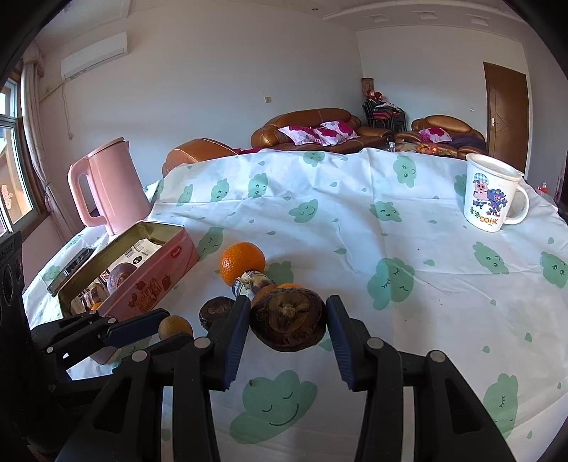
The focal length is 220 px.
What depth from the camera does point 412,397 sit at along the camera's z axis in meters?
0.10

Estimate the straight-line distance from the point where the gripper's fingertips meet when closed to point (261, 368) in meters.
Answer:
0.06

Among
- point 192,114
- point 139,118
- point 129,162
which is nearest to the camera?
point 129,162

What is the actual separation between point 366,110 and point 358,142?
152.9 cm

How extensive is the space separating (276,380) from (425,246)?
0.709 feet

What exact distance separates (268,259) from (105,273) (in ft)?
0.90

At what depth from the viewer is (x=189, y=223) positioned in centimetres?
35.2

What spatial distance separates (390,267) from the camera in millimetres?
193

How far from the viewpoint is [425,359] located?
6.5cm

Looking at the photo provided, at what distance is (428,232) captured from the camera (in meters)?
0.24

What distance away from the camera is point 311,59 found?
2.58 metres

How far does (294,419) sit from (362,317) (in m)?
0.10

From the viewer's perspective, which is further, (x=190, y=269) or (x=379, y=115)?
(x=379, y=115)

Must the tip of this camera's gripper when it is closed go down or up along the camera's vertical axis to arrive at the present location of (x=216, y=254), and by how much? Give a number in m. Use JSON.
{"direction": "up", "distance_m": 0.024}

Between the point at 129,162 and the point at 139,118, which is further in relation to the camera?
the point at 139,118

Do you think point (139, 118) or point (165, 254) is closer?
point (165, 254)

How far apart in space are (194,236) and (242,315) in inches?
10.04

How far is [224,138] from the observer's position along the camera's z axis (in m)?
2.40

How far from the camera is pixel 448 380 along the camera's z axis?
0.05m

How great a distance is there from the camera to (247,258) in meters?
0.20

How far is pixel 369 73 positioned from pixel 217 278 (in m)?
5.04

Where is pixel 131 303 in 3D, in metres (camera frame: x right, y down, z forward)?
(-0.165, 0.062, 0.182)

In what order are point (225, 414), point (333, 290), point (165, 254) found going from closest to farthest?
point (225, 414) → point (333, 290) → point (165, 254)

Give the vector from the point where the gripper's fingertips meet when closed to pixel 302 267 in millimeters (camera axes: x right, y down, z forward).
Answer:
(16, -13, 102)

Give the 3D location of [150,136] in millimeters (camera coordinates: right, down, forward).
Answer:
(-1485, -1182, 1826)

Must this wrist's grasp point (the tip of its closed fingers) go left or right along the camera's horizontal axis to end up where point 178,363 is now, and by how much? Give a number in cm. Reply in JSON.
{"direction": "left", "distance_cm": 4.0}

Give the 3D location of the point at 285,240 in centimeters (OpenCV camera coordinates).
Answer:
(-0.1, -0.6, 27.7)
